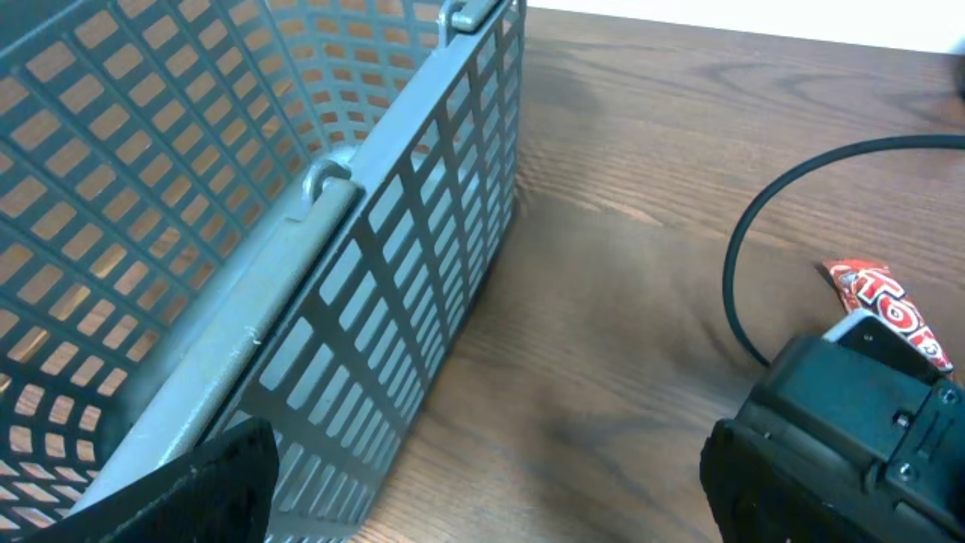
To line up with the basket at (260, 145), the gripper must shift left.
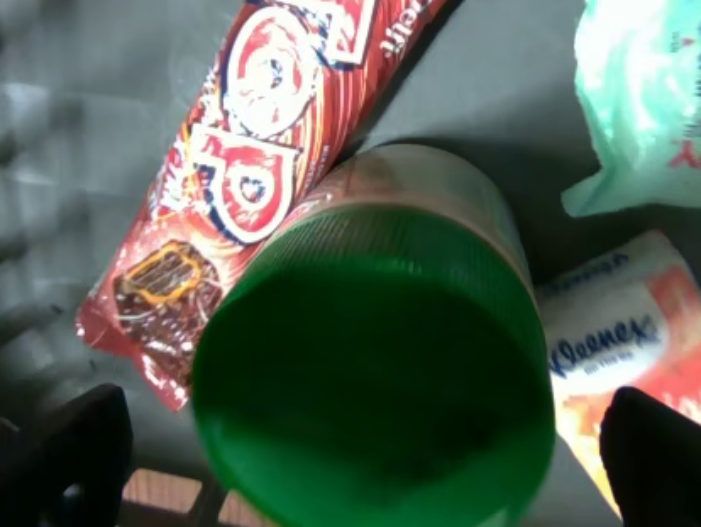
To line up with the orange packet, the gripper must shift right.
